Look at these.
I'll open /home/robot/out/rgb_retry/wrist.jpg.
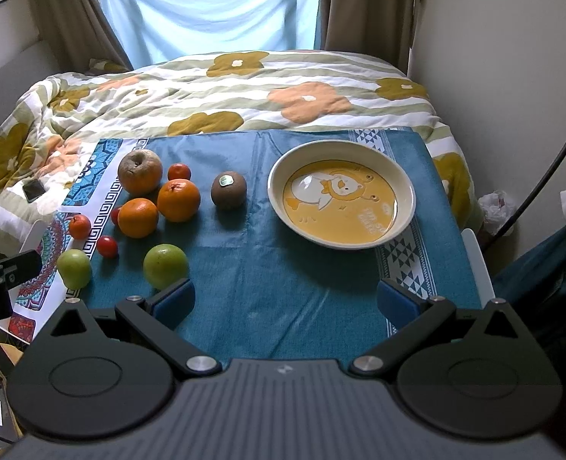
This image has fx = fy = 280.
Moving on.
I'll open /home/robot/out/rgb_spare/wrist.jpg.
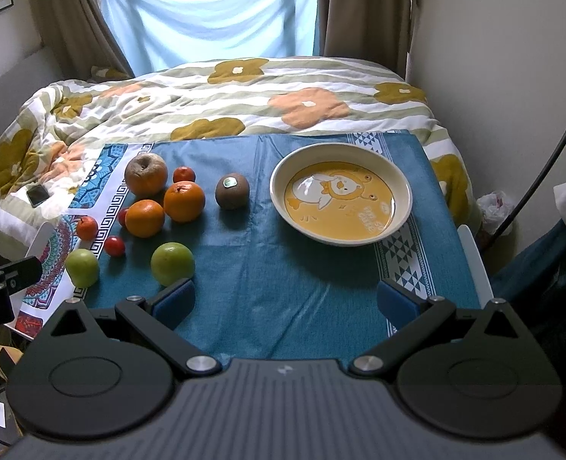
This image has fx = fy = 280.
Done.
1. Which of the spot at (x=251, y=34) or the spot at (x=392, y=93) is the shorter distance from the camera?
spot at (x=392, y=93)
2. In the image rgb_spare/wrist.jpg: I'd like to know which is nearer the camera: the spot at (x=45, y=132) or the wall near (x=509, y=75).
wall near (x=509, y=75)
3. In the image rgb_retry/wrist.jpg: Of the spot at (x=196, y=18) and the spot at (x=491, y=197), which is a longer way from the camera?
spot at (x=196, y=18)
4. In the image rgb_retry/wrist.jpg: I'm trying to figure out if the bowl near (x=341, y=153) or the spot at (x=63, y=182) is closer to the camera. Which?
bowl near (x=341, y=153)
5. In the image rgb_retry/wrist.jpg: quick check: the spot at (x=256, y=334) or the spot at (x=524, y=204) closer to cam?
spot at (x=256, y=334)
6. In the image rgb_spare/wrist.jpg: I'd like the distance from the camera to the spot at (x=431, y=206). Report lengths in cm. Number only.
38.7
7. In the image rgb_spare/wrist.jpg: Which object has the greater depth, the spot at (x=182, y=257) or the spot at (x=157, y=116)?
spot at (x=157, y=116)
